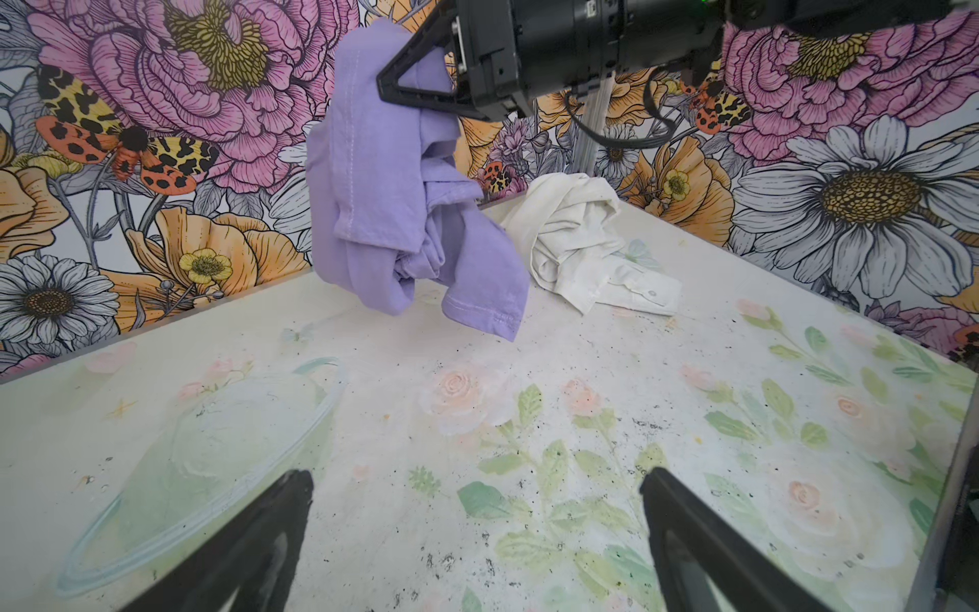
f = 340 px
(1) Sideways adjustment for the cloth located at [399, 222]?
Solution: I'd say 5.4 centimetres to the left.
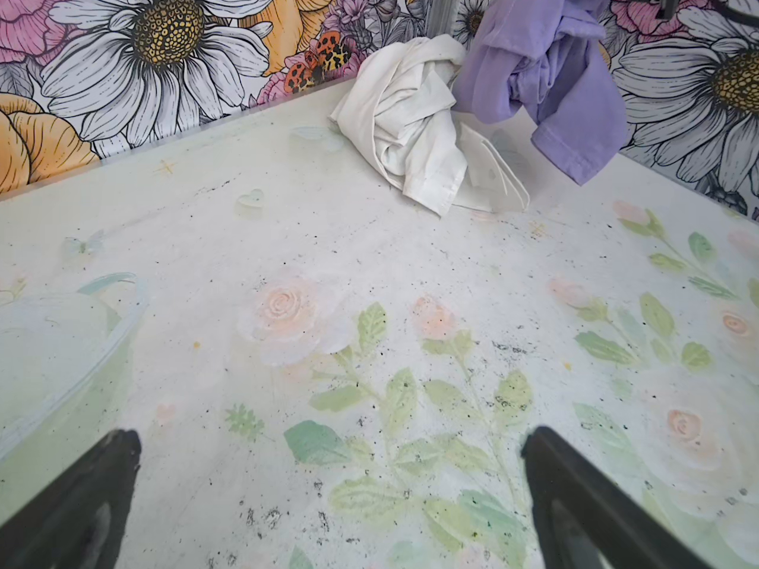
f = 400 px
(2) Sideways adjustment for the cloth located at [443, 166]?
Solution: I'd say 14.4 centimetres to the right.
